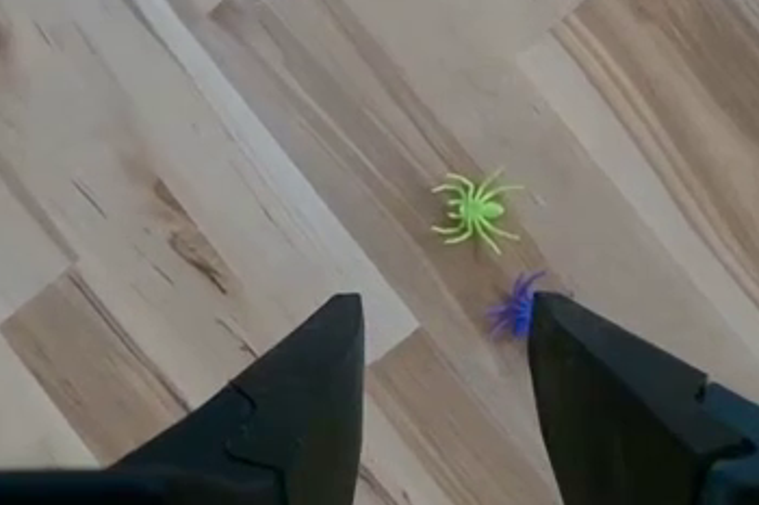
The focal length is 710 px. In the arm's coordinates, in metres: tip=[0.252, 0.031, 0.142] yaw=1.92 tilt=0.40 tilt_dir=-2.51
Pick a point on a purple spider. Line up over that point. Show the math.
Purple spider: pixel (510, 313)
Where the gripper would land: (467, 262)
Error right in the image ≈ 0.017 m
Error up in the image ≈ -0.019 m
Image right, in the arm's axes = (cos(yaw), sin(yaw)) = (cos(1.92), sin(1.92)) = (-0.342, 0.940)
Image up, in the arm's axes = (-sin(yaw), cos(yaw)) = (-0.940, -0.342)
Move = error right × image right + error up × image up = 0.017 × (-0.342, 0.940) + (-0.019) × (-0.940, -0.342) = (0.012, 0.022) m
Goal = tip + move = (0.252, 0.031) + (0.012, 0.022) = (0.264, 0.053) m
Distance to move = √(0.012² + 0.022²) = 0.025 m
Already lined up (within 0.02 m)? 0.025 ≥ 0.02, so no
